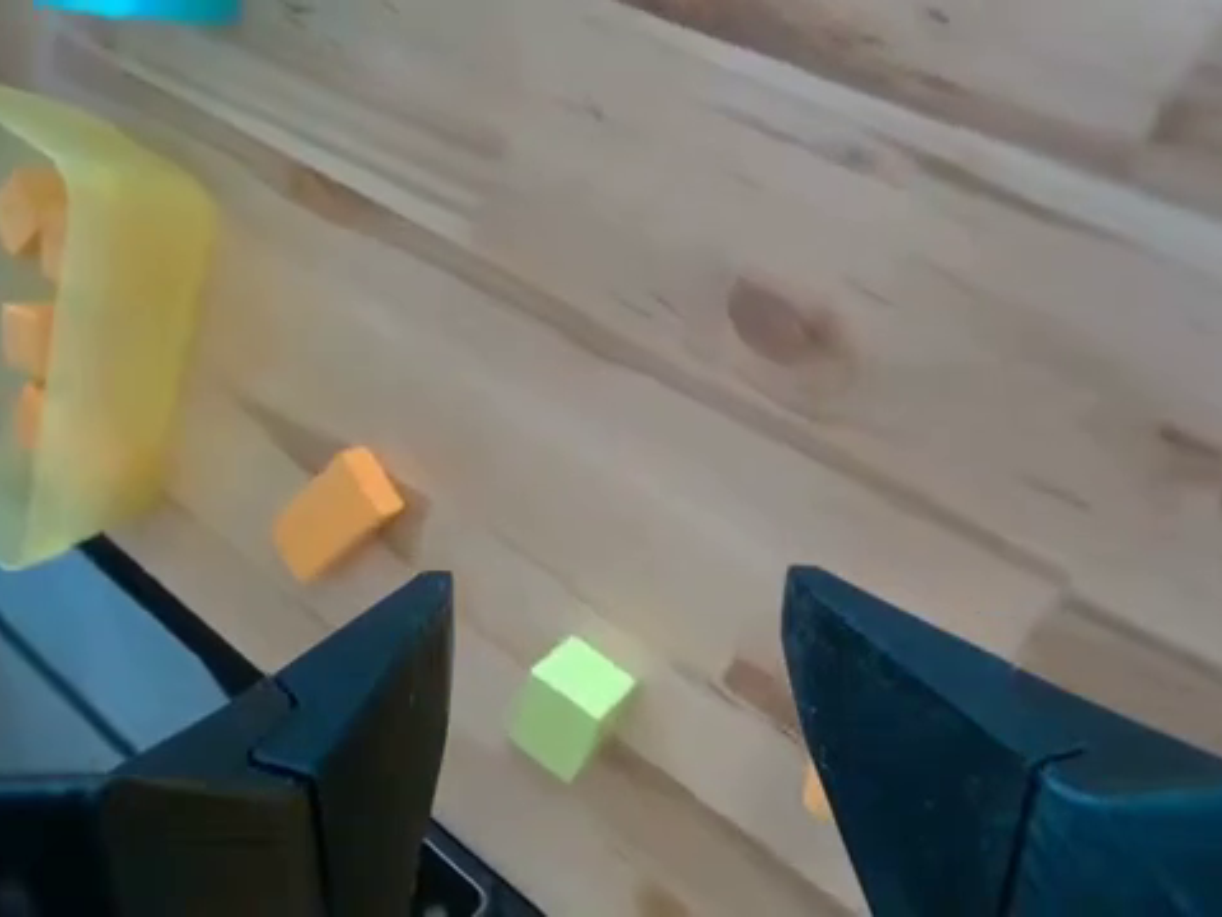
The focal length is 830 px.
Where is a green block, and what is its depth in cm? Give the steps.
Pixel: (574, 691)
Edge pixels: (532, 754), (602, 658)
Apparent span = √((602 - 532)² + (754 - 658)²) = 119 px
Real span ≈ 4.0 cm
Distance from the camera = focal length · real span / apparent span = 830 · 4.0 / 119 = 27.9 cm
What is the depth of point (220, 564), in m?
0.396
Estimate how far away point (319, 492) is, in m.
0.332
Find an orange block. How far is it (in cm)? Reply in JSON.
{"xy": [347, 500], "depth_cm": 32.5}
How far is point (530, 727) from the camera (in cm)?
28.1
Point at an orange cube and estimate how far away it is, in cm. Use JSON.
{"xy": [31, 194], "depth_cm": 36.6}
